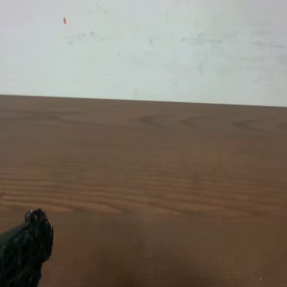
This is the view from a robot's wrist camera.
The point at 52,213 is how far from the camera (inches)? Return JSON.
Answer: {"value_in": 12.8}
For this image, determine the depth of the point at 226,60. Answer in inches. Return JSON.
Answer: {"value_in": 21.6}
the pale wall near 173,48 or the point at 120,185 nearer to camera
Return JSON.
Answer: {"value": "point at 120,185"}
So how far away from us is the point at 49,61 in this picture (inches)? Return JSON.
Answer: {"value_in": 23.3}
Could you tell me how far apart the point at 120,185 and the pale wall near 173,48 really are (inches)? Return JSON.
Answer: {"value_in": 13.0}
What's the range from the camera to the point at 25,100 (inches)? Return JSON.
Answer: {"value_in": 24.2}
